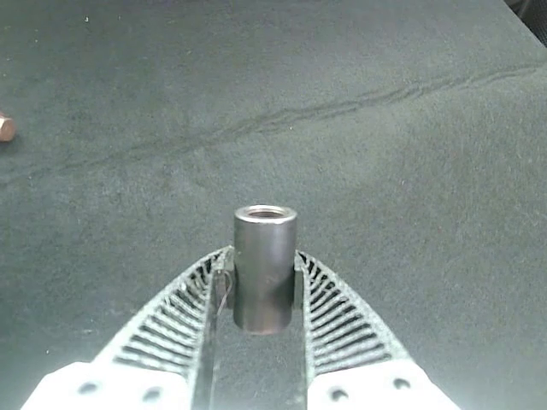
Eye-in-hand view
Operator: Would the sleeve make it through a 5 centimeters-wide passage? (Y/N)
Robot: Y
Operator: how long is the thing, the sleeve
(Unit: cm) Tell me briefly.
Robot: I'd put the sleeve at 4.2 centimeters.
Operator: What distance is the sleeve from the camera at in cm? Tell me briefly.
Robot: About 11.9 centimeters from the camera.
